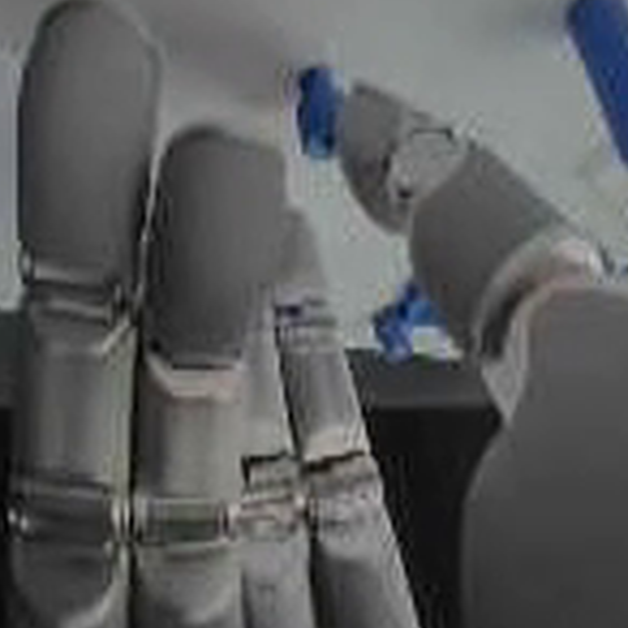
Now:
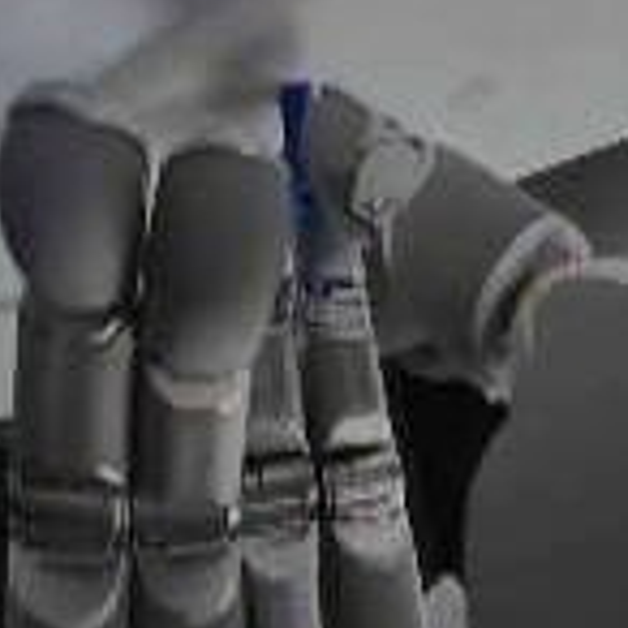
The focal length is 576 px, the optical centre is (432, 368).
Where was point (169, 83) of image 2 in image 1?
out of view
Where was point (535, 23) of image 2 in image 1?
out of view
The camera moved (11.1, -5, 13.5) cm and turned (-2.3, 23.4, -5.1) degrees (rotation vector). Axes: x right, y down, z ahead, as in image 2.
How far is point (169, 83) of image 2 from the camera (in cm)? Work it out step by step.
In image 1: out of view, so can't triangulate
Depth ≈ 11.1 cm
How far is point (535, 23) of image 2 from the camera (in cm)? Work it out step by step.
In image 1: out of view, so can't triangulate
Depth ≈ 13.8 cm
